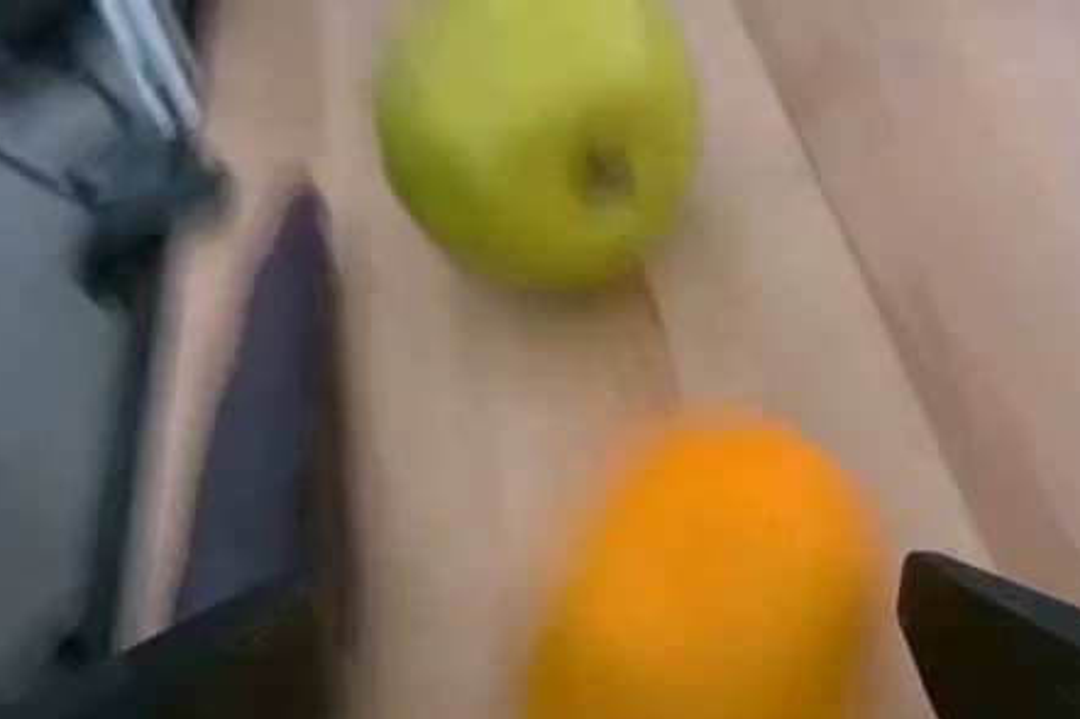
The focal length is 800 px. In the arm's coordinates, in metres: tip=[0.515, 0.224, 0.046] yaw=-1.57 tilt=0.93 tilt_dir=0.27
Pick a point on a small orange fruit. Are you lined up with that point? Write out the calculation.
Small orange fruit: at (702, 639)
Where the gripper would land, going straight down: (635, 584)
Offset right in the image ~ 0.008 m
Offset up in the image ~ -0.008 m
Image right, in the arm's axes = (cos(yaw), sin(yaw)) = (cos(-1.57), sin(-1.57)) = (0.001, -1.000)
Image up, in the arm's axes = (-sin(yaw), cos(yaw)) = (1.000, 0.001)
Move = offset right * image right + offset up * image up = 0.008 * (0.001, -1.000) + (-0.008) * (1.000, 0.001) = (-0.008, -0.008) m
Goal = tip + move = (0.515, 0.224) + (-0.008, -0.008) = (0.507, 0.216) m
Distance to move = sqrt((-0.008)**2 + (-0.008)**2) = 0.011 m
Lined up (within 0.02 m)? 0.011 < 0.02, so yes
